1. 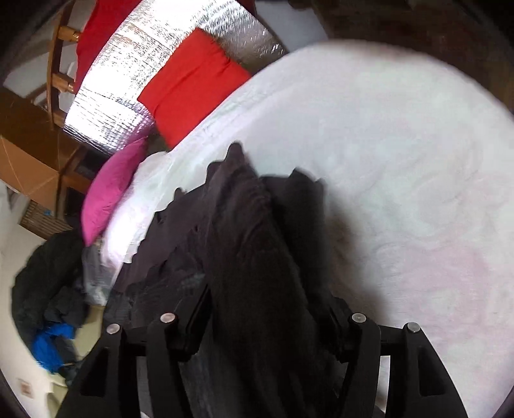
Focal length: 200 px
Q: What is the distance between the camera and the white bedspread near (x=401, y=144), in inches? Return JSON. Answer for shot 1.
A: {"value_in": 5.4}
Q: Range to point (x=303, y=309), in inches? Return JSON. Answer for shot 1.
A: {"value_in": 3.5}
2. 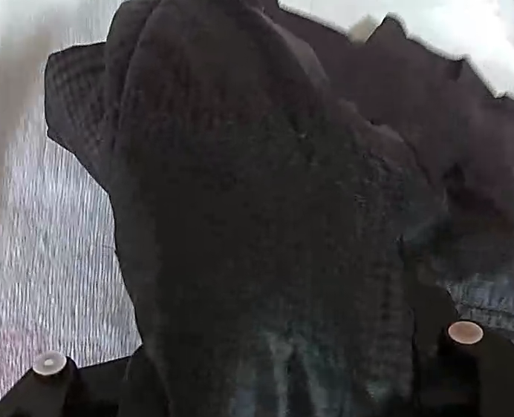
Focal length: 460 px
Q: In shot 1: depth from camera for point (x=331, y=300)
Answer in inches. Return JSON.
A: {"value_in": 3.5}
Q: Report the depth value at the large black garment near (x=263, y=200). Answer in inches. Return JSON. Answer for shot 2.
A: {"value_in": 3.3}
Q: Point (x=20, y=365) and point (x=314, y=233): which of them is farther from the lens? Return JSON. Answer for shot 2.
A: {"value": "point (x=20, y=365)"}
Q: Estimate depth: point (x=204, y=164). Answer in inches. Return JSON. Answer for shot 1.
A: {"value_in": 13.8}
